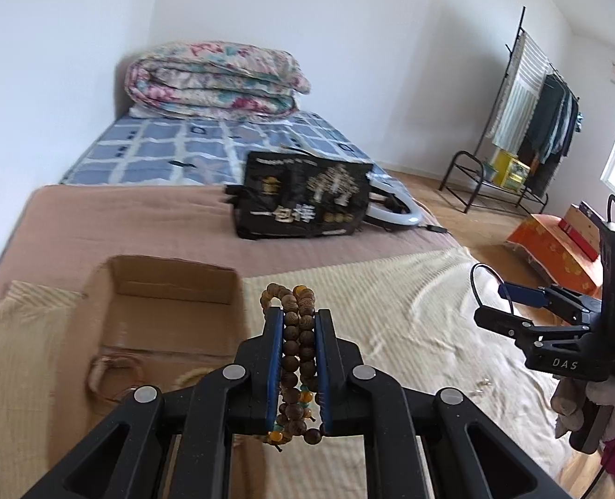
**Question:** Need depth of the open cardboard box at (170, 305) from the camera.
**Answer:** 0.32 m

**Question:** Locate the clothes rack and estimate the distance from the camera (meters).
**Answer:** (529, 128), 1.65 m

